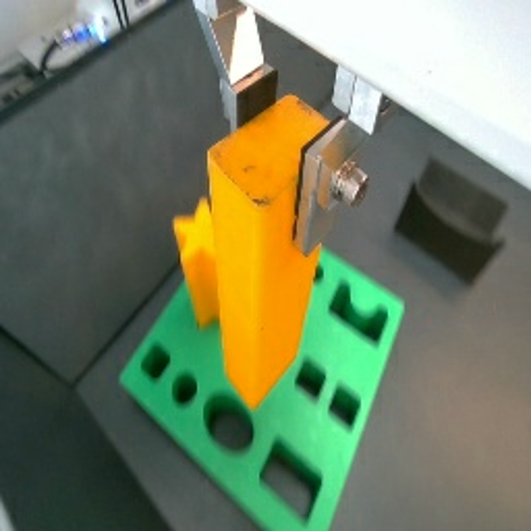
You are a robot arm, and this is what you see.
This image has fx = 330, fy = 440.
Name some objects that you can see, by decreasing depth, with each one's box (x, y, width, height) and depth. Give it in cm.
1. black curved block: [396, 160, 110, 122], 48.9 cm
2. green shape sorting board: [120, 249, 282, 282], 34.5 cm
3. orange star-shaped block: [174, 199, 46, 129], 29.1 cm

